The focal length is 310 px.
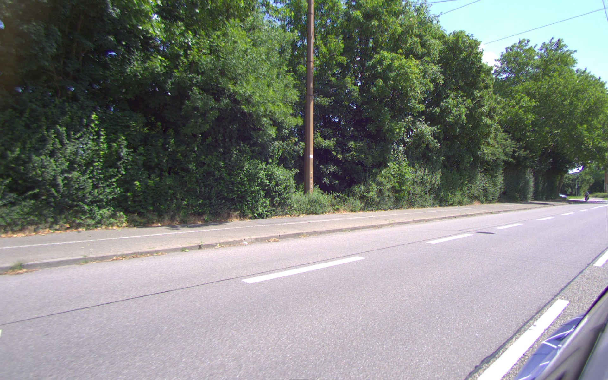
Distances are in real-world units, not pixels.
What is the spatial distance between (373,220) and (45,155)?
11573 mm

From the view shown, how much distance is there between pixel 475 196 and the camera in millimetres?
27694

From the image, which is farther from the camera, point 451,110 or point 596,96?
point 596,96

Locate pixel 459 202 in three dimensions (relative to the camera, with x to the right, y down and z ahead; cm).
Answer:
(1299, 126, 2566)

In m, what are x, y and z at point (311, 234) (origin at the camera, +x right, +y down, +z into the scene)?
(0.39, 1.55, 10.50)

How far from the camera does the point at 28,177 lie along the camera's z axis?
872 centimetres

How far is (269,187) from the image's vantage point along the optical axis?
13.9 m

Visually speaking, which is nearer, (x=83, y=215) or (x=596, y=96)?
(x=83, y=215)

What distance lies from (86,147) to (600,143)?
5092cm

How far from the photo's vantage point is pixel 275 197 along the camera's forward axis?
14.0m

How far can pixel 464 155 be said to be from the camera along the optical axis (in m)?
25.0

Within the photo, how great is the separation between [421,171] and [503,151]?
13746 mm

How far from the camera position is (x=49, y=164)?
8699 mm

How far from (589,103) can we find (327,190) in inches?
1320

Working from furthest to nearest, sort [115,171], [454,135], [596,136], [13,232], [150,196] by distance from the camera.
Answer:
[596,136]
[454,135]
[150,196]
[115,171]
[13,232]

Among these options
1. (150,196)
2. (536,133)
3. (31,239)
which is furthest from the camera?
(536,133)

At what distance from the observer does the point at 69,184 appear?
364 inches

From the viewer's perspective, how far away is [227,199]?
41.9 feet

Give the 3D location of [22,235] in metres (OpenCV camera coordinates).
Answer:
(-7.35, 1.25, 8.35)

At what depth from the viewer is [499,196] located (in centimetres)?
3133

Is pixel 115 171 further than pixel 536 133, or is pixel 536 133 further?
pixel 536 133

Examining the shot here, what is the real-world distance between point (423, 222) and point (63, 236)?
1346 centimetres

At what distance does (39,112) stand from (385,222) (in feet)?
40.3
